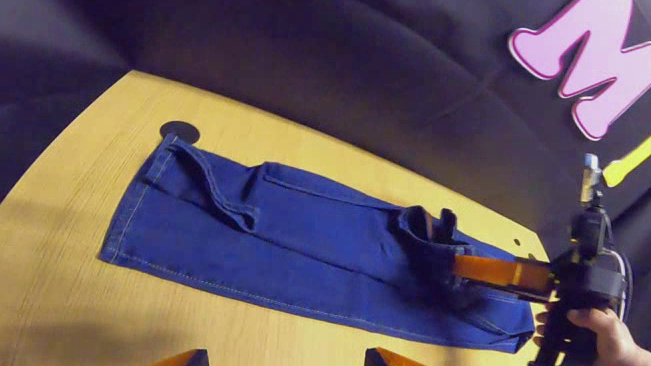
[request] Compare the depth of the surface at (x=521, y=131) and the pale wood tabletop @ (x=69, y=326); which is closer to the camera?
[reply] The pale wood tabletop @ (x=69, y=326)
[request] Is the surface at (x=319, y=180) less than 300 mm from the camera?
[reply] No
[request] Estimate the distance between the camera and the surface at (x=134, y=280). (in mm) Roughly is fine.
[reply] 254 mm
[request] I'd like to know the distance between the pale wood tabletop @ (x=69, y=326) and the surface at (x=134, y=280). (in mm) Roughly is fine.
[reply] 87 mm
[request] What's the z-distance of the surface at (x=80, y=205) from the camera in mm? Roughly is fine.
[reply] 266 mm
